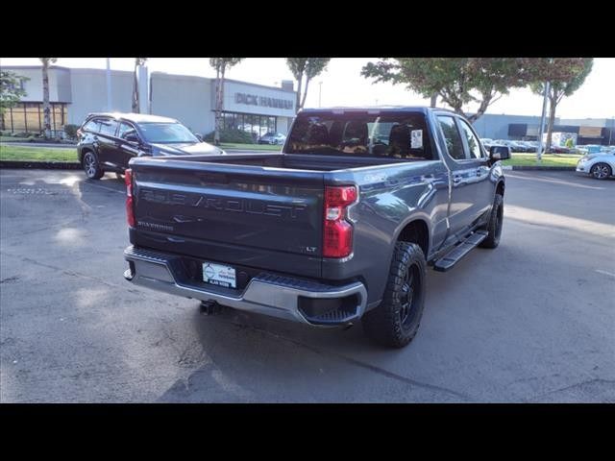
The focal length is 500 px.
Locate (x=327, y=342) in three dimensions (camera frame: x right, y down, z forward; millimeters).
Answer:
(163, 928, 4141)

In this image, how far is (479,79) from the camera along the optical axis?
2172 cm

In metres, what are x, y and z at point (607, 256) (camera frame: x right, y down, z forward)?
(4.34, 0.38, 7.23)

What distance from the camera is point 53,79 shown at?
3816 cm

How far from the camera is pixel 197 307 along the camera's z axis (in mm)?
4770

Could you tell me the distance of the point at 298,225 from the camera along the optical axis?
10.4ft

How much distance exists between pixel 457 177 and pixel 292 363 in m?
2.73

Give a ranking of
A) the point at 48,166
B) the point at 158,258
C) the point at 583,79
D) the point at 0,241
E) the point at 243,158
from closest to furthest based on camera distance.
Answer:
1. the point at 158,258
2. the point at 243,158
3. the point at 0,241
4. the point at 48,166
5. the point at 583,79

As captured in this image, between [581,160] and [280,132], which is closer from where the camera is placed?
[581,160]

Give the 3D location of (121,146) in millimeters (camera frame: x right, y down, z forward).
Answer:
(-4555, -2060, 12242)

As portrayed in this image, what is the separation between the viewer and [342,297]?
316cm

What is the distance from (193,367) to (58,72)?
41021mm

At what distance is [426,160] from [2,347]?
393 centimetres

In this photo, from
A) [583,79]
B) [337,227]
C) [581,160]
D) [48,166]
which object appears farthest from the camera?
[583,79]

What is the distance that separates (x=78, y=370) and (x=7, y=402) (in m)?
0.51

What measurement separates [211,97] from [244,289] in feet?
132

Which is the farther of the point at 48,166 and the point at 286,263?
the point at 48,166

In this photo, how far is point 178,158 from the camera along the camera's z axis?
3.83m

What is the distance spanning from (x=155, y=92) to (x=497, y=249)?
3702 centimetres

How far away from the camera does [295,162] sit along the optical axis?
5582 mm

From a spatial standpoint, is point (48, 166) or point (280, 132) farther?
point (280, 132)

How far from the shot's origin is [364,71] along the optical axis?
2459 cm

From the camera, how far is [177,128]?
12.9 m
